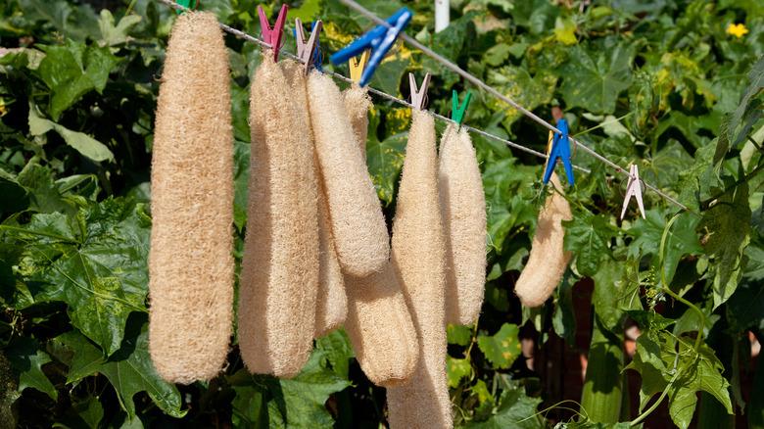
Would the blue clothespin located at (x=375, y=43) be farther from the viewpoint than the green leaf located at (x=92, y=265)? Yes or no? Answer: No.
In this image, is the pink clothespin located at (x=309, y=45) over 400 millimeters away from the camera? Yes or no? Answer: Yes.
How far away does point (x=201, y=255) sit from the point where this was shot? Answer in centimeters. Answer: ~81 centimeters.
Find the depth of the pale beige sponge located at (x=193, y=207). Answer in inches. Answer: ~32 inches.
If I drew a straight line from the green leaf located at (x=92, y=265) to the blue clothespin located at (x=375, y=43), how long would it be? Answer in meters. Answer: ~0.60 meters.
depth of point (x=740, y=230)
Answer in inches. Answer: ~50 inches.
